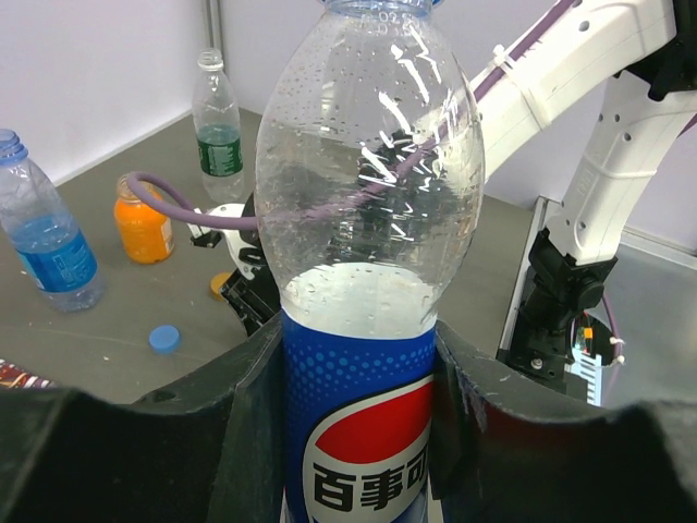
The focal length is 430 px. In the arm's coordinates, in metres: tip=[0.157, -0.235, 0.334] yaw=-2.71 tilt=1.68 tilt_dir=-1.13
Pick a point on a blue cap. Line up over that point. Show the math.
Blue cap: pixel (166, 338)
Going straight down, the gripper lands at: (356, 317)
Offset right in the picture ~ -0.192 m
Offset up in the picture ~ 0.197 m (as if seen from straight overhead; perspective puts the point's pixel below the landing spot)
Picture right, in the arm's axes = (cos(yaw), sin(yaw)) = (cos(-2.71), sin(-2.71)) = (-0.908, -0.418)
Picture up, in the arm's axes = (-sin(yaw), cos(yaw)) = (0.418, -0.908)
Move = offset right * picture right + offset up * picture up = -0.192 * (-0.908, -0.418) + 0.197 * (0.418, -0.908) = (0.257, -0.099) m
Target = tip + move = (0.157, -0.235) + (0.257, -0.099) = (0.414, -0.334) m
Distance to move = sqrt(0.257**2 + (-0.099)**2) = 0.275 m
Lined up already (within 0.02 m)? 0.275 >= 0.02, so no
